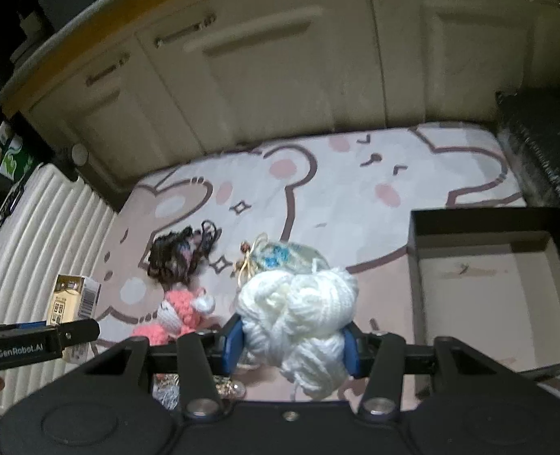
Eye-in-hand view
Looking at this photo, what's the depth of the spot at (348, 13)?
roughly 329 millimetres
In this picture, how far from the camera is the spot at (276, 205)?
roughly 435 millimetres
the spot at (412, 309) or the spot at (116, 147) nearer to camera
the spot at (412, 309)
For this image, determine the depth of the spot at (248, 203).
roughly 458 millimetres
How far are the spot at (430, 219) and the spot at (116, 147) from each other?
roughly 596 millimetres
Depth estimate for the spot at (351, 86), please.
roughly 428 millimetres
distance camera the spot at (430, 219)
roughly 289 millimetres
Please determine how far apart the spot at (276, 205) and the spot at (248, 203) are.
roughly 48 millimetres
